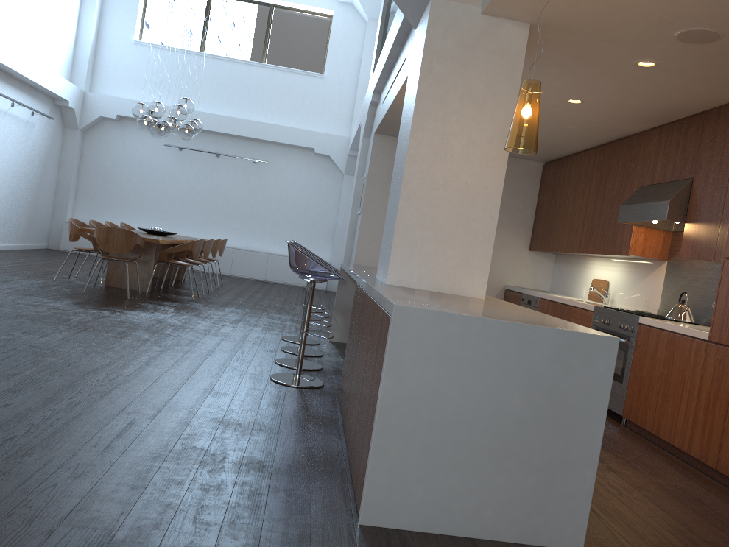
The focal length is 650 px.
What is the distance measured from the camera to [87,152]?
13970 mm

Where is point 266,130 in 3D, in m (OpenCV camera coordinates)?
(-2.08, -3.05, 13.95)

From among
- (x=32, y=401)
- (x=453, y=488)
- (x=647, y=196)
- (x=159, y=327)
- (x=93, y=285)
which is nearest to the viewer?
(x=453, y=488)

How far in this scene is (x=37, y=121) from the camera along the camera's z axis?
12.4 meters

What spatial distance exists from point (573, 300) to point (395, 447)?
448 cm

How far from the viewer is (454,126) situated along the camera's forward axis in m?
3.83

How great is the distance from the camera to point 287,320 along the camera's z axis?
8172 millimetres

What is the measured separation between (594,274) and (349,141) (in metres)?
7.90

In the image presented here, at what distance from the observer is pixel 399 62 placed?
247 inches

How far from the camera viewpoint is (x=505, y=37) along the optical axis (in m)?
3.82

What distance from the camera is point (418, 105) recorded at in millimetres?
3802

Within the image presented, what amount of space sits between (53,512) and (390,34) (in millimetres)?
5630

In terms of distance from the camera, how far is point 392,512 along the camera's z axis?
2.51 metres

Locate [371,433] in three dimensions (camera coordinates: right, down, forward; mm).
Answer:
(27, 627, 2547)

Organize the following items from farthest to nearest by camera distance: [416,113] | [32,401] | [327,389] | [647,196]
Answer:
1. [647,196]
2. [327,389]
3. [416,113]
4. [32,401]

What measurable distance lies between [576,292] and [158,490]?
617 cm

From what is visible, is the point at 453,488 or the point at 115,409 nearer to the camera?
the point at 453,488

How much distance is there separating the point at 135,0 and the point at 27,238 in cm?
550

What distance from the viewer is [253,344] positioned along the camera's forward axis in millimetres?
6066

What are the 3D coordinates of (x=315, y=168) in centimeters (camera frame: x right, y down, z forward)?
(-108, -230, 1437)

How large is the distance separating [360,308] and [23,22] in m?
10.4

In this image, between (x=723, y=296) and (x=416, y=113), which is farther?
(x=723, y=296)

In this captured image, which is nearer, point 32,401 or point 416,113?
point 32,401
